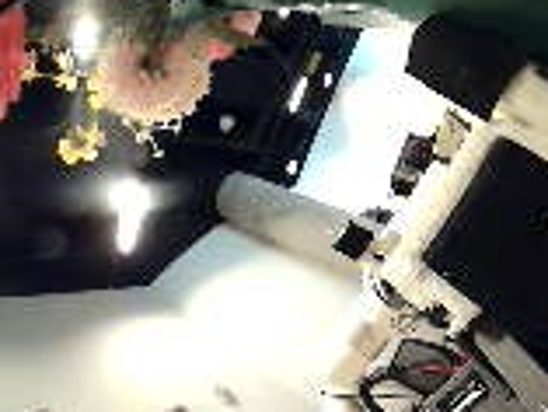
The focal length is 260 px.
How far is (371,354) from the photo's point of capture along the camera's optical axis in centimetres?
40.0

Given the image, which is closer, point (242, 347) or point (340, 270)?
point (242, 347)

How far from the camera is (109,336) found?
1.822 metres

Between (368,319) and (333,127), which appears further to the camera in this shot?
(333,127)

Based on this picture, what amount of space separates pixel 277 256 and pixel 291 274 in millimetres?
327

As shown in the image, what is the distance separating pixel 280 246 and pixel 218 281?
865 mm

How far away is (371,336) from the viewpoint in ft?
1.304

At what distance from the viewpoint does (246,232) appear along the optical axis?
343.6 cm

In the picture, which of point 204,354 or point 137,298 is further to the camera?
point 137,298

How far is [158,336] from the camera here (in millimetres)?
1997

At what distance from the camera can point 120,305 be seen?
2.255 m

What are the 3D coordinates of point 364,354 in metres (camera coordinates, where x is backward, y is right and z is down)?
(-0.398, 0.156, 0.261)

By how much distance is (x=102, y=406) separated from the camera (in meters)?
1.177

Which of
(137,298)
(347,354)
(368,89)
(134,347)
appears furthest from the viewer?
(368,89)

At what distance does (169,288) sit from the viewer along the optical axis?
2683mm

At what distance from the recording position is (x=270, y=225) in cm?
299.8

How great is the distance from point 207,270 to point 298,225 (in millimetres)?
1130

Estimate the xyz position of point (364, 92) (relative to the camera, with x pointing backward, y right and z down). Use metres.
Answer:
(-4.381, 1.516, -2.058)

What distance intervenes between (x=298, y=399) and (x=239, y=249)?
188.4cm

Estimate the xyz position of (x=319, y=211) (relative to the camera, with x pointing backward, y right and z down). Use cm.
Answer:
(-280.4, 48.0, 4.9)

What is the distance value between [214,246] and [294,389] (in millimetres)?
1989

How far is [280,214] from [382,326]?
8.345 feet

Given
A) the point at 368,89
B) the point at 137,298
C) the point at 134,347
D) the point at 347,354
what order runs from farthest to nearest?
the point at 368,89 > the point at 137,298 > the point at 134,347 > the point at 347,354
